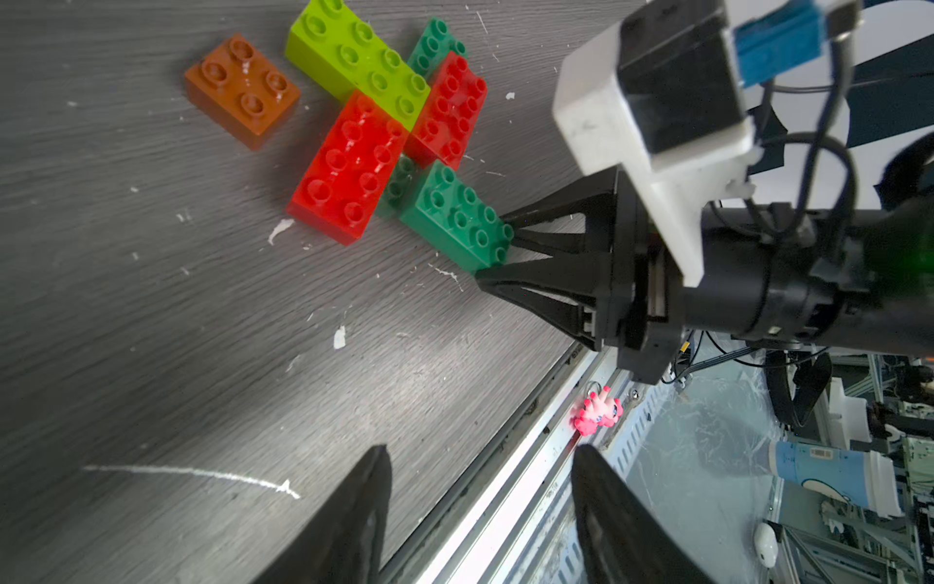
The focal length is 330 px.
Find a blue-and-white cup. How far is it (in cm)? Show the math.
Location: (829, 469)
Edges: (830, 496), (847, 450)
Size in the image = sqrt((847 - 830)^2 + (496 - 450)^2) = 49 px
True size: about 7.9 cm
Depth = focal length * true size / size in the image = 330 * 7.9 / 49 = 53.2 cm
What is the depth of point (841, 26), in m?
0.079
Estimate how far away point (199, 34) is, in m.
0.152
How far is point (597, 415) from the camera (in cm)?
29.1
